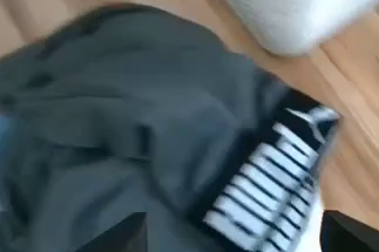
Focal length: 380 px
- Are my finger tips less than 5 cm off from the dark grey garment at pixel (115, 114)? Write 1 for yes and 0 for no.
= 0
